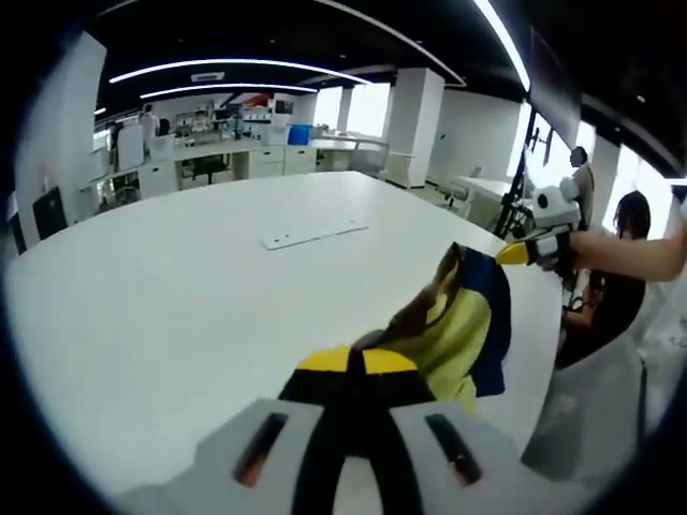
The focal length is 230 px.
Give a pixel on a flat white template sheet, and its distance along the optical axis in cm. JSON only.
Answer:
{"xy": [312, 233], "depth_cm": 55.0}

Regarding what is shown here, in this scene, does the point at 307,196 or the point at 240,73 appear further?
the point at 240,73

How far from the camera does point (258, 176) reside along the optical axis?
7.017 feet

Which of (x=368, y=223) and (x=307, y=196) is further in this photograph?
(x=307, y=196)

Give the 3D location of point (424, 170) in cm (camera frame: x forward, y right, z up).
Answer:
(451.1, 154.6, 175.6)

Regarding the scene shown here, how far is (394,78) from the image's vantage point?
14.757ft

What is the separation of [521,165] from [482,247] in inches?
20.15

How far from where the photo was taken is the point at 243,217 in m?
0.581

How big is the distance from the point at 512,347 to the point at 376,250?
1.193 feet

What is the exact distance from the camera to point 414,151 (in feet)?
13.341

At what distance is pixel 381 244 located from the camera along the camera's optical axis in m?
0.556

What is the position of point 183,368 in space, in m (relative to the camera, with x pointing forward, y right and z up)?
(0.199, -0.219, -0.151)

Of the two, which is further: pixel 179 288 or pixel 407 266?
pixel 407 266

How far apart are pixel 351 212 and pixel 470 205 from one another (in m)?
2.270

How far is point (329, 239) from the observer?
1.760ft

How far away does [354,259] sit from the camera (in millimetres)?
480

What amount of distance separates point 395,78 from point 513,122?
122.12 inches

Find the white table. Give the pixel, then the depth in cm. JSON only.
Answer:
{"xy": [162, 310], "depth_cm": 26.2}

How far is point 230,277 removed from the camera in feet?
1.209

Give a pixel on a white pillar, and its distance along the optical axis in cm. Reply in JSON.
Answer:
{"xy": [413, 123], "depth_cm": 379.8}

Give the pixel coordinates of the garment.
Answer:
[462,323]
